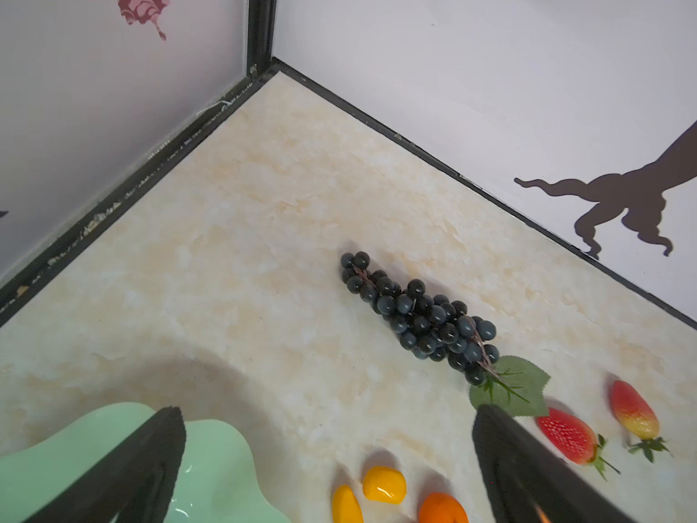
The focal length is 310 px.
Q: how far to the pale green fruit bowl near (218, 506) from the fingertips
Give it in cm.
A: 20.3 centimeters from the fingertips.
